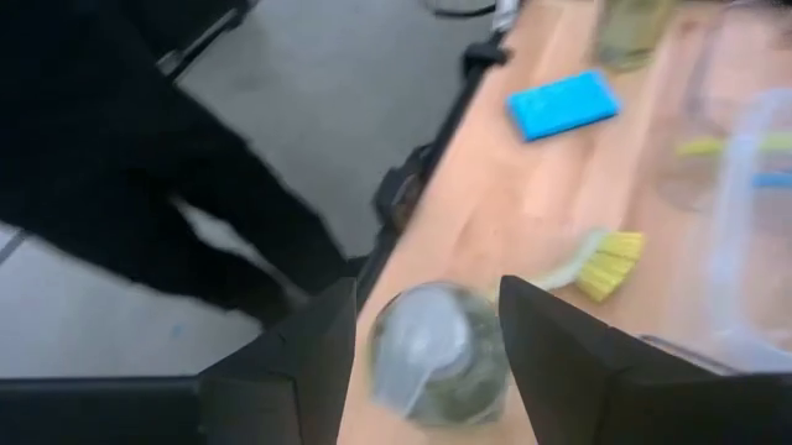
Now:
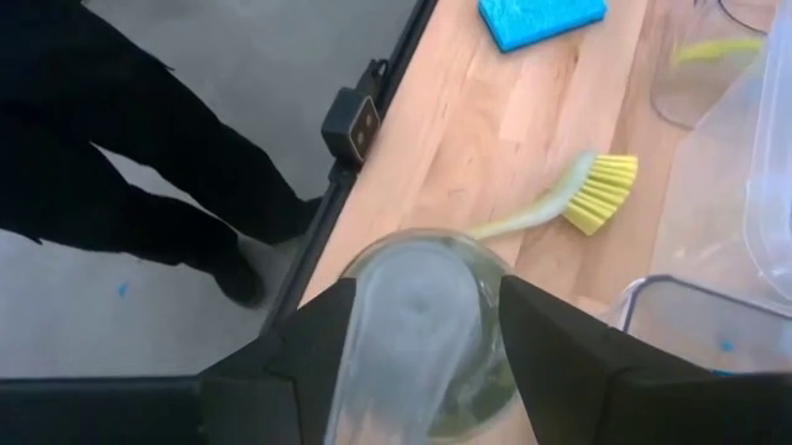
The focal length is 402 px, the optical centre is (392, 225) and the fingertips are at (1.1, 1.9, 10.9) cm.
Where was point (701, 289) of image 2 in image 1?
[678, 348]
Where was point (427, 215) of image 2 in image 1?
[457, 277]
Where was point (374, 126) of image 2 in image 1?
[415, 199]
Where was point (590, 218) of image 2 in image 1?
[599, 286]
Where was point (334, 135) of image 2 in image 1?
[381, 205]
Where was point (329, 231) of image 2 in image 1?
[371, 286]
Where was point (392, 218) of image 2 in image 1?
[426, 278]
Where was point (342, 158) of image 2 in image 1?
[387, 225]
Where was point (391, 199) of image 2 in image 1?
[426, 262]
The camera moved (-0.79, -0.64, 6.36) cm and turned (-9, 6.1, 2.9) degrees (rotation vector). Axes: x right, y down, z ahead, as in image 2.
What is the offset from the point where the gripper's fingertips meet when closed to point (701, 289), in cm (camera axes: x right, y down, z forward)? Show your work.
Same point in image 1: (678, 348)
Lens distortion: small
Corrected for the turn = (678, 348) rotated by (9, -6.1, -2.9) degrees = (614, 264)
Parallax in x = 614 - 701 = -87 px
Pixels from centre = 614 - 392 = 222 px
Depth = (focal length * move right - pixels from centre * move ahead) / parallax = (402 * (-0.79) - 222 * 6.36) / (-87) = (-317.58 - 1411.92) / (-87) = -1729.5 / (-87) = 19.9 cm
Right of the camera ~ 15.5 cm
Down from the camera ~ 3.2 cm
Offset = (right, down, depth) - fingertips = (15.5, 3.2, 19.9) - (1.1, 1.9, 10.9) = (14.4, 1.3, 9.0) cm
Between the fingers? no
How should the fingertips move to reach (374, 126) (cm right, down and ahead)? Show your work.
Same point in image 1: (415, 199)
Lens distortion: small
Corrected for the turn = (415, 199) rotated by (9, -6.1, -2.9) degrees = (369, 134)
Parallax in y = 134 - 126 = 8 px, too small to triangulate
Depth by eye ~ 35.1 cm
Right of the camera = (x - centre x) * depth / focal length = (374 - 392) * 35.1 / 402 = -1.6 cm
Down from the camera = (y - centre y) * depth / focal length = (126 - 225) * 35.1 / 402 = -8.6 cm
Offset = (right, down, depth) - fingertips = (-1.6, -8.6, 35.1) - (1.1, 1.9, 10.9) = (-2.7, -10.5, 24.2) cm
Between the fingers? no
